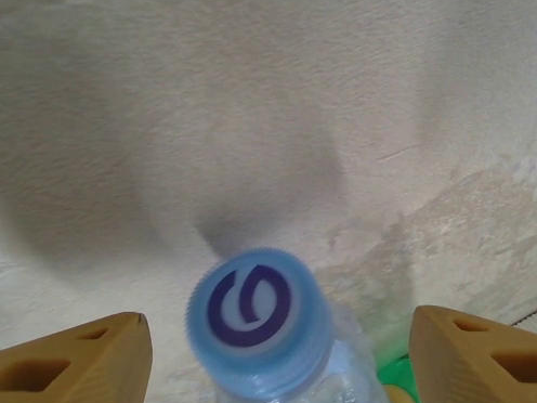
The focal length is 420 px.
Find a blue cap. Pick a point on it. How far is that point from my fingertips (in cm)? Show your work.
Where the fingertips would meet: at (276, 326), depth ≈ 9.4 cm
Blue cap: at (259, 321), depth ≈ 9.0 cm
Ahead = object depth - fingertip depth = 9.0 - 9.4 = -0.4 cm
Right of the fingertips ≈ -0.4 cm
Down from the fingertips ≈ -0.3 cm
Distance = sqrt(ahead^2 + right^2 + down^2) = sqrt((-0.4)^2 + (-0.4)^2 + (-0.3)^2) = 0.6 cm
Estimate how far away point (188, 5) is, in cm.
6.6
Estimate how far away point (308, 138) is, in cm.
9.8
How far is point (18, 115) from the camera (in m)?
0.066
